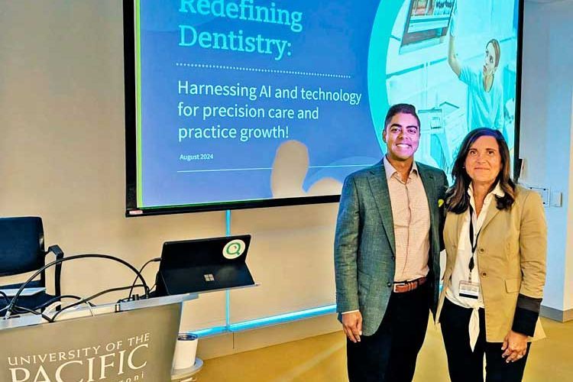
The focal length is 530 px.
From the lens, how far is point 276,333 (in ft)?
12.2

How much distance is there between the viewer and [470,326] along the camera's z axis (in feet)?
6.49

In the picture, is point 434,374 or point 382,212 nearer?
point 382,212

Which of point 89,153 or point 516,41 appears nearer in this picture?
point 89,153

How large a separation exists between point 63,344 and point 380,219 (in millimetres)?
1372

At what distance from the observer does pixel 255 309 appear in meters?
3.67

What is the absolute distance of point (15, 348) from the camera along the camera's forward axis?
0.99 m

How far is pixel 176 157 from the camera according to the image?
299cm

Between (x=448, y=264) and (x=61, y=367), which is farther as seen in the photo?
(x=448, y=264)

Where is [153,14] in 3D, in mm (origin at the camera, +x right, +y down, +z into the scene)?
(-724, -956, 2852)

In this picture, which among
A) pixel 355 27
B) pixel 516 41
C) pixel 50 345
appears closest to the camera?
pixel 50 345

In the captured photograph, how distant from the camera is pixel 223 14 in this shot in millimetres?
3086

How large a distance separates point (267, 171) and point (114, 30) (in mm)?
1224

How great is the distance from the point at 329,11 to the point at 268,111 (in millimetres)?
809

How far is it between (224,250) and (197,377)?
6.72 feet

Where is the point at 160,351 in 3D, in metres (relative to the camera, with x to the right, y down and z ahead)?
(-0.27, 0.35, 1.13)

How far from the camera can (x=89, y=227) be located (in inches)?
121

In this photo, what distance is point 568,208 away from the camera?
4234 mm

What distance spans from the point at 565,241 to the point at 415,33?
81.8 inches

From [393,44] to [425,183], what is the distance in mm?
1854

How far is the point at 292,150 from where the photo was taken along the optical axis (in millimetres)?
3406

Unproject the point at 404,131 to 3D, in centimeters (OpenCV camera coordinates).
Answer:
(48, -24, 213)

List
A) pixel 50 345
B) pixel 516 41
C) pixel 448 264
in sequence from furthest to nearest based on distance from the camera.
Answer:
pixel 516 41 > pixel 448 264 > pixel 50 345
